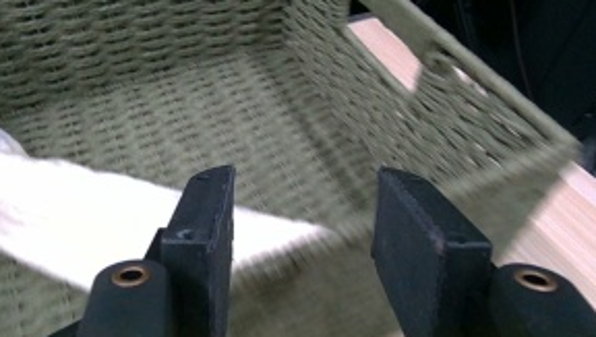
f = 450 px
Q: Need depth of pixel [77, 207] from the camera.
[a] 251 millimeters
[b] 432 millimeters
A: a
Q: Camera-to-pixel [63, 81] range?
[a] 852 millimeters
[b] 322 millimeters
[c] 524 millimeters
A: b
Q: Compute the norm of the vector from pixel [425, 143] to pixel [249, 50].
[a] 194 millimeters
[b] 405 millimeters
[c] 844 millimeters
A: a
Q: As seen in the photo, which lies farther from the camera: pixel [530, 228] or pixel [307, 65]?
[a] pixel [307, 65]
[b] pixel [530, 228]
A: a
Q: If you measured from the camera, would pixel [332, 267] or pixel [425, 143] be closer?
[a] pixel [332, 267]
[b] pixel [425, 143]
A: a
